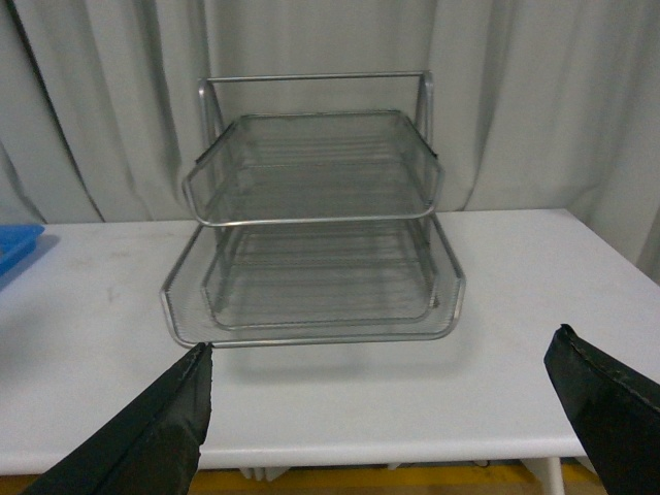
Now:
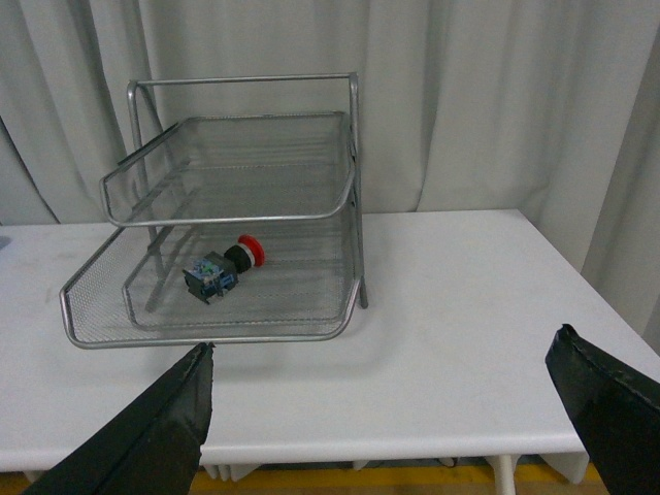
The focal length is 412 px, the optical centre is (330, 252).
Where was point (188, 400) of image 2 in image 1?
on the gripper
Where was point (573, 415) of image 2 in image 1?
on the gripper
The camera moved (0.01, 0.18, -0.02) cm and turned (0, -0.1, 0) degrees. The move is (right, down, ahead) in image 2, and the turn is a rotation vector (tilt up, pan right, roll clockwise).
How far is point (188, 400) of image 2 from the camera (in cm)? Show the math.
Match in image 1: it moves with the camera, so can't triangulate
Estimated depth ≈ 8.4 cm
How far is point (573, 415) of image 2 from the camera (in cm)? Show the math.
Match in image 1: it moves with the camera, so can't triangulate
Estimated depth ≈ 9.1 cm
